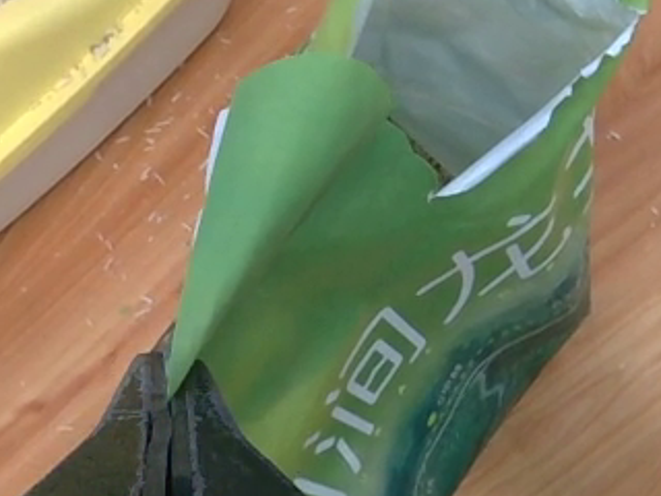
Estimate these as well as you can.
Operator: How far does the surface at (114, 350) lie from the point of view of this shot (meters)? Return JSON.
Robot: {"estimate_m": 0.478}
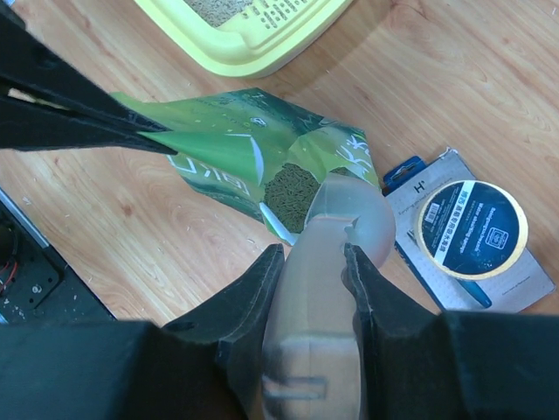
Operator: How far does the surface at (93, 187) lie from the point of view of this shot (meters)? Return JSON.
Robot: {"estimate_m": 0.541}
